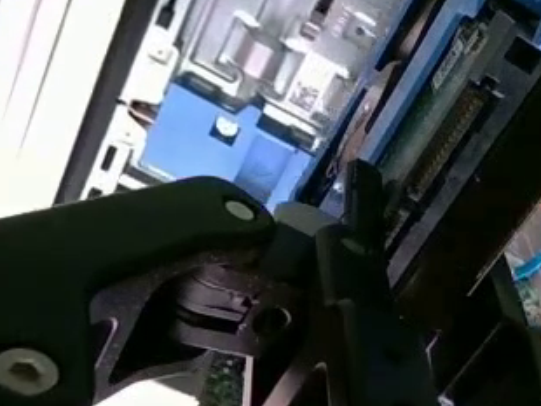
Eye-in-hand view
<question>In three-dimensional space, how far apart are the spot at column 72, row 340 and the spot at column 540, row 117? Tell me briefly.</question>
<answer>Best guess: 0.082 metres.</answer>
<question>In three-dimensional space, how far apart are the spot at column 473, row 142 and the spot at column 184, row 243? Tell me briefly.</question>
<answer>Best guess: 0.056 metres.</answer>
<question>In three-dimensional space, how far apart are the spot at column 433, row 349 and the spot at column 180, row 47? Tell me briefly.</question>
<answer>Best guess: 0.193 metres.</answer>
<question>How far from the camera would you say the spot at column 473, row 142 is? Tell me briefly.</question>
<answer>Around 0.122 metres.</answer>
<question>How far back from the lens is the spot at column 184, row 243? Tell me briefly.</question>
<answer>It's roughly 0.102 metres from the lens.</answer>
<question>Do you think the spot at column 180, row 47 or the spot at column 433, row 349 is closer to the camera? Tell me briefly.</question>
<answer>Pretty sure it's the spot at column 433, row 349.</answer>
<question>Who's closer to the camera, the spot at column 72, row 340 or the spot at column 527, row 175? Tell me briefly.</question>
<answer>the spot at column 72, row 340</answer>
